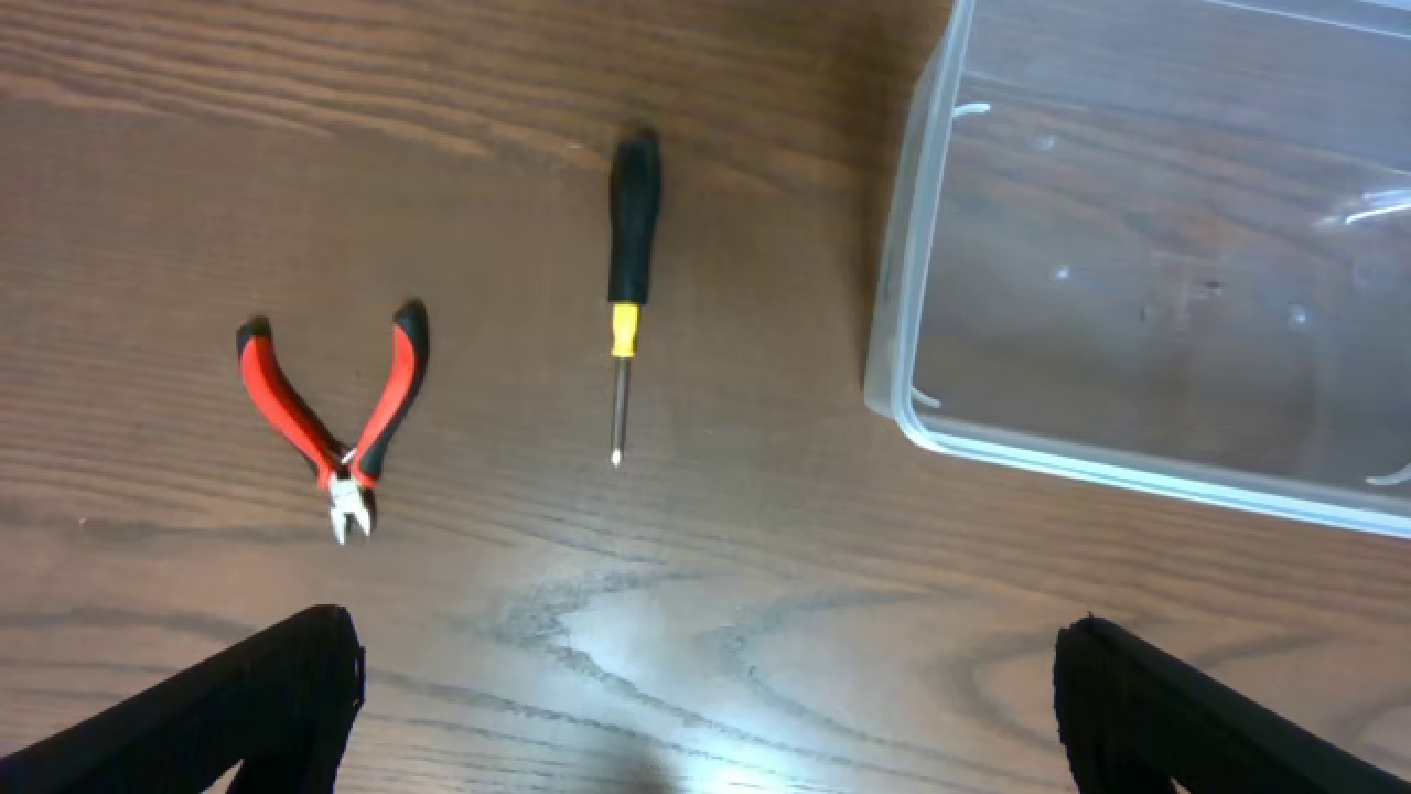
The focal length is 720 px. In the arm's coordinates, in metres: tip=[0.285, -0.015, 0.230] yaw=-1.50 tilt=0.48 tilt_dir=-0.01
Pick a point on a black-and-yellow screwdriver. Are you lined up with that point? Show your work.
Black-and-yellow screwdriver: at (633, 199)
Spot straight below the gripper: (686, 481)
Gap right in the image ~ -0.026 m
Gap up in the image ~ 0.130 m
Image right, in the arm's axes = (cos(yaw), sin(yaw)) = (cos(-1.50), sin(-1.50)) = (0.071, -0.997)
Image up, in the arm's axes = (-sin(yaw), cos(yaw)) = (0.997, 0.071)
Move = gap right * image right + gap up * image up = -0.026 * (0.071, -0.997) + 0.130 * (0.997, 0.071) = (0.128, 0.035) m
Target = tip + move = (0.285, -0.015) + (0.128, 0.035) = (0.413, 0.020) m
Distance to move = sqrt(0.128**2 + 0.035**2) = 0.133 m
Lined up (within 0.02 m)? 0.133 >= 0.02, so no
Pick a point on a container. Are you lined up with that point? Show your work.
Container: at (1143, 316)
Spot straight below the gripper: (686, 481)
Gap right in the image ~ 0.218 m
Gap up in the image ~ 0.082 m
Image right, in the arm's axes = (cos(yaw), sin(yaw)) = (cos(-1.50), sin(-1.50)) = (0.071, -0.997)
Image up, in the arm's axes = (-sin(yaw), cos(yaw)) = (0.997, 0.071)
Move = gap right * image right + gap up * image up = 0.218 * (0.071, -0.997) + 0.082 * (0.997, 0.071) = (0.097, -0.212) m
Target = tip + move = (0.285, -0.015) + (0.097, -0.212) = (0.382, -0.227) m
Distance to move = sqrt(0.097**2 + (-0.212)**2) = 0.233 m
Lined up (within 0.02 m)? 0.233 >= 0.02, so no
